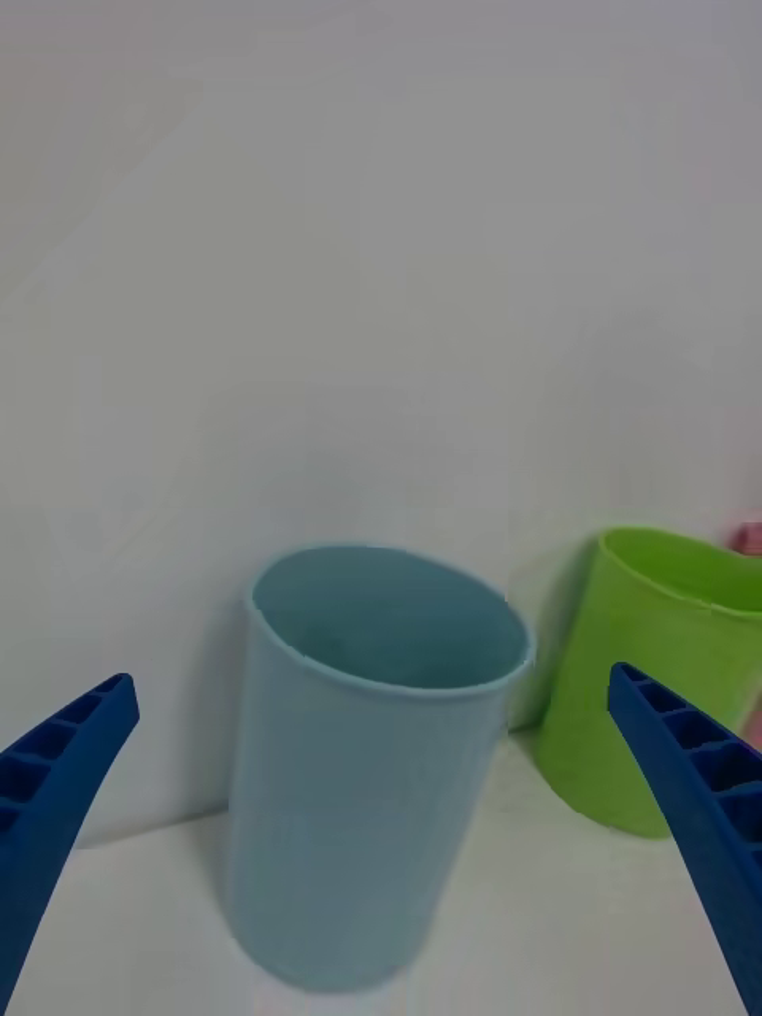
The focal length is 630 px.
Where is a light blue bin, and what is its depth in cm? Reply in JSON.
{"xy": [359, 812], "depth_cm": 31.7}
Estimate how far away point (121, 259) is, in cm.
31.9
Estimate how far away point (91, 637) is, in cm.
38.1
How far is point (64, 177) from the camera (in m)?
0.296
